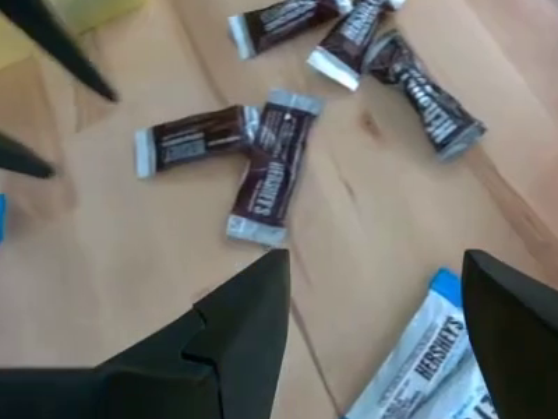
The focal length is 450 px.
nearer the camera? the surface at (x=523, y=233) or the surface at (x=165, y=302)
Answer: the surface at (x=523, y=233)
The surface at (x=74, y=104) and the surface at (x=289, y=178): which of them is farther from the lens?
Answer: the surface at (x=74, y=104)
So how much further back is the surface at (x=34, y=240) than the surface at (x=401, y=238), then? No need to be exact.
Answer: 5 cm
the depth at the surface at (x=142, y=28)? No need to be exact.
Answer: 32 cm
